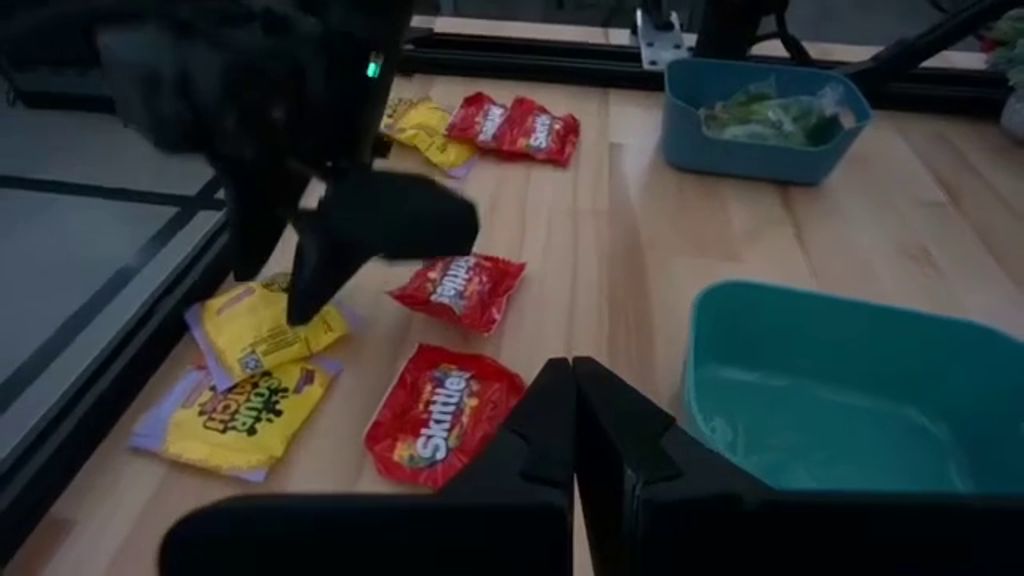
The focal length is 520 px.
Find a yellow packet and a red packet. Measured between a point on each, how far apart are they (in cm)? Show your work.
Yellow packet: pixel (226, 431), depth ≈ 24.7 cm
Red packet: pixel (456, 392), depth ≈ 26.4 cm
Gap across the image ≈ 11.0 cm
Depth gap = 26.4 − 24.7 = 1.7 cm
Distance = √(gap across the image² + depth gap²) = √(11.0² + 1.7²) = 11.1 cm
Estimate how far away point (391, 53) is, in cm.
23.0
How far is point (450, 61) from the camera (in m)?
0.556
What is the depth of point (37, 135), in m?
2.056
